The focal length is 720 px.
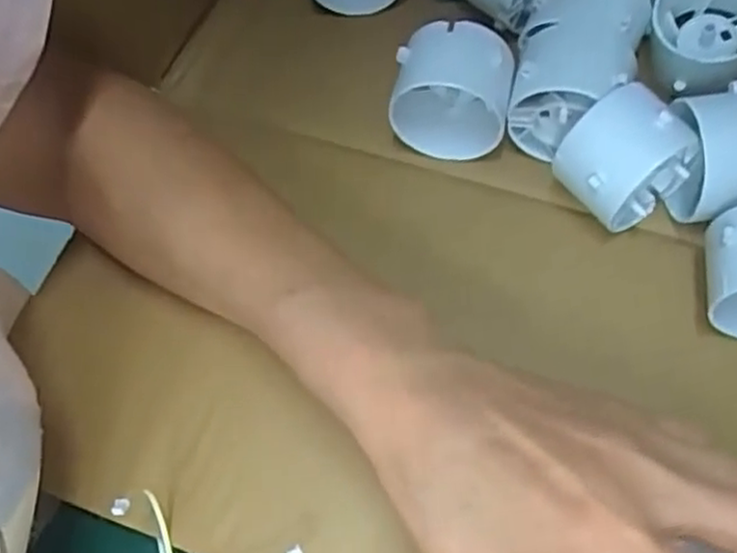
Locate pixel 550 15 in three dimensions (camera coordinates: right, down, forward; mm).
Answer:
(75, -107, 297)

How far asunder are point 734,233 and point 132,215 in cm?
22.0

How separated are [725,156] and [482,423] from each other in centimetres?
15.0

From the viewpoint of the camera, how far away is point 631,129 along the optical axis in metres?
0.269

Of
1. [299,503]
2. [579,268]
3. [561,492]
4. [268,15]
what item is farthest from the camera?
[268,15]

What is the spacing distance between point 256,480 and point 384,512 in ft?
0.168

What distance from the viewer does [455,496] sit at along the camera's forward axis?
19.8cm

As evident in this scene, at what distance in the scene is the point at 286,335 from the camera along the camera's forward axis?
0.779 ft

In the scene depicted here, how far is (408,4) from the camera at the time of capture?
14.55 inches

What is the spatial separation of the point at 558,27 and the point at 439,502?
19.7 centimetres

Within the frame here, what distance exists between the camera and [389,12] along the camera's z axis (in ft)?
1.216

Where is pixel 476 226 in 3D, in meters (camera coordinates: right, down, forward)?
(0.047, -0.022, 0.314)

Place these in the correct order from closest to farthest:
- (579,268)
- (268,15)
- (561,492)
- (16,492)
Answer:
(561,492) → (16,492) → (579,268) → (268,15)

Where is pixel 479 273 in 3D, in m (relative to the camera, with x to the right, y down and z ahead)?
(0.048, -0.001, 0.308)

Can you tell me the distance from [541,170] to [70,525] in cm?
24.2

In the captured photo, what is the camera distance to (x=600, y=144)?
0.900ft

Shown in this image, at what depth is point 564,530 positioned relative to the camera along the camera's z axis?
0.186 metres

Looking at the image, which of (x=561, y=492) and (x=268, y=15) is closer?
(x=561, y=492)

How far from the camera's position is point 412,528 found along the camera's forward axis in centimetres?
20.7

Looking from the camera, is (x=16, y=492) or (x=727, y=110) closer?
(x=16, y=492)

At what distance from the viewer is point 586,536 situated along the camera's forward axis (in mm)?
184

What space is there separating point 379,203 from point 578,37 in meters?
0.107

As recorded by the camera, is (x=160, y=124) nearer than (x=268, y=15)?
Yes
